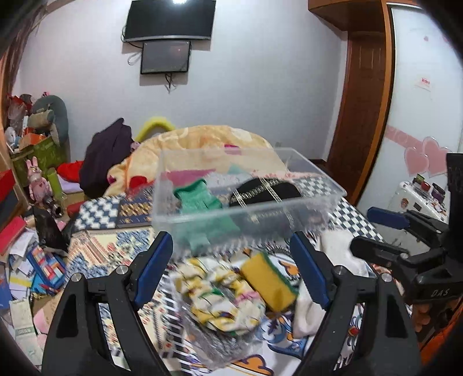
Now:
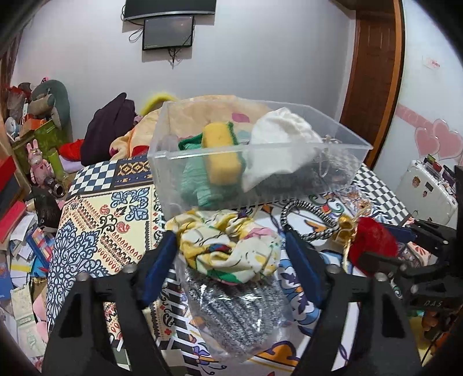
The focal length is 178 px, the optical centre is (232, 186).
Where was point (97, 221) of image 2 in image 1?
[106, 257]
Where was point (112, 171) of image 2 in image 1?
[115, 210]
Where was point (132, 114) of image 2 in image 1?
[129, 140]
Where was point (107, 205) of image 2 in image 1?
[113, 243]
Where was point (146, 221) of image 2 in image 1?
hidden
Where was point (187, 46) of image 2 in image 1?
[183, 71]
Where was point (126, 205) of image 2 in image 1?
[130, 245]
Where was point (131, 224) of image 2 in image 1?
hidden
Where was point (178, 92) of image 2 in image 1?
[173, 118]
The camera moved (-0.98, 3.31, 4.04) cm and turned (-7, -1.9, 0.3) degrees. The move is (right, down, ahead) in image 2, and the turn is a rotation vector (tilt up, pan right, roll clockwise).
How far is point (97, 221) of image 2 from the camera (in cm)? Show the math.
Match in image 1: (106, 257)
Lens distortion: too large to triangulate
Depth ≈ 15.4 cm
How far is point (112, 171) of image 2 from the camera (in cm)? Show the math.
Match in image 1: (115, 210)
Lens distortion: too large to triangulate
Depth ≈ 22.2 cm
